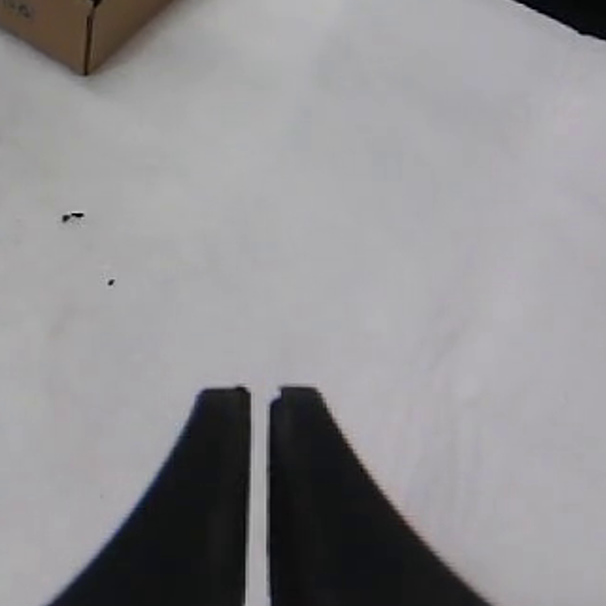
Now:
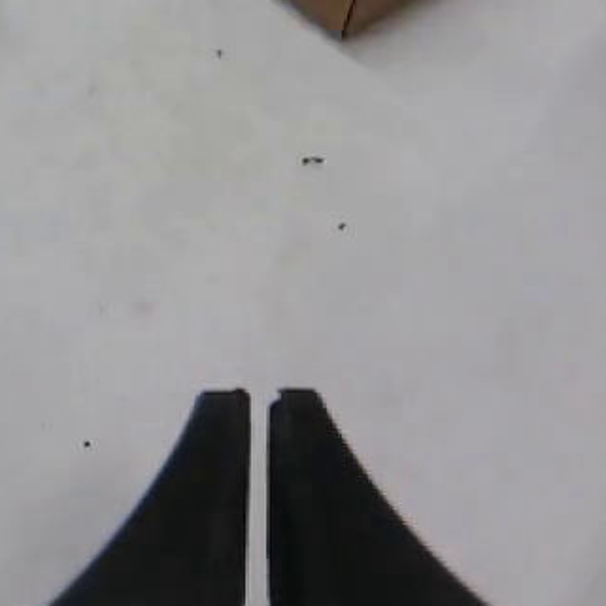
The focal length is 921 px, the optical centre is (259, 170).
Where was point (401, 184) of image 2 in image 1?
[164, 222]
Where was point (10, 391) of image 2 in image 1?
out of view
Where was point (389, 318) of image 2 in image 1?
[170, 367]
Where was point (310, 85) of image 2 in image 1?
[58, 133]
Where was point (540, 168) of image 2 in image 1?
[295, 176]
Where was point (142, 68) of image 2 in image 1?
out of view
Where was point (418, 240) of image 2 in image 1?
[188, 278]
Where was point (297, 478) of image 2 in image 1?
on the gripper
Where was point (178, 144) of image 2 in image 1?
out of view
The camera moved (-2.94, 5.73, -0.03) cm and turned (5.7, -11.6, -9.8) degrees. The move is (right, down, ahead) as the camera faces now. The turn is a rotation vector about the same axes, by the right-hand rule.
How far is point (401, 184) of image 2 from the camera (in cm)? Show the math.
Same point in image 1: (164, 222)
Lens distortion: small
Corrected for the turn = (164, 222) rotated by (-5.7, 11.6, 9.8) degrees = (335, 313)
Shift in y = 313 - 184 = 129 px
Pixels from centre = 313 - 170 = 143 px
Depth = (focal length * move down - pixels from centre * move ahead) / shift = (921 * 5.73 - 143 * (-0.03)) / 129 = (5277.33 - (-4.29)) / 129 = 5281.62 / 129 = 40.9 cm
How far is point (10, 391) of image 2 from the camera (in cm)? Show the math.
Same point in image 1: out of view, so can't triangulate
Estimated depth: about 32.5 cm
